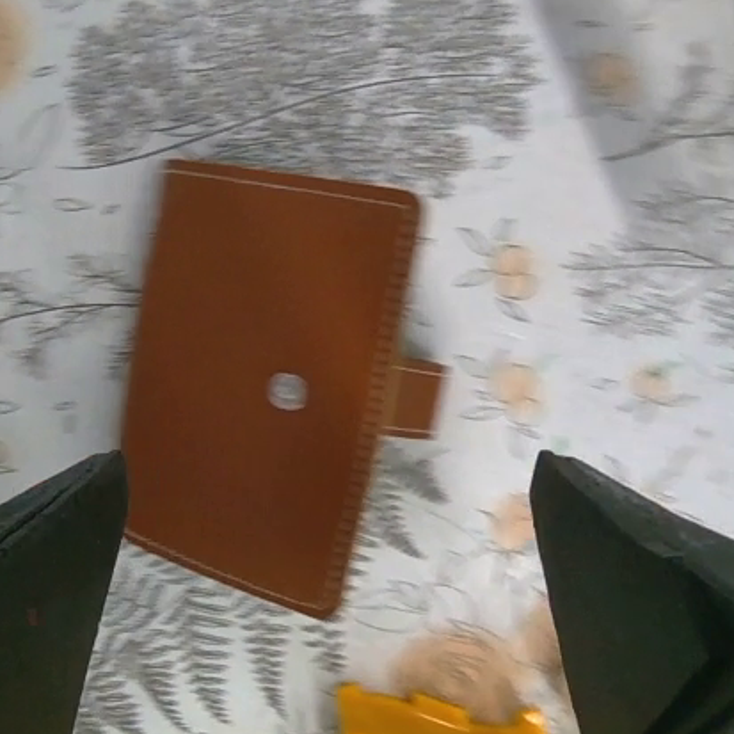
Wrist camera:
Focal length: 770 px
(1) What's the grasp width for the brown leather card holder in millimeters? Just the number.
Solution: 86
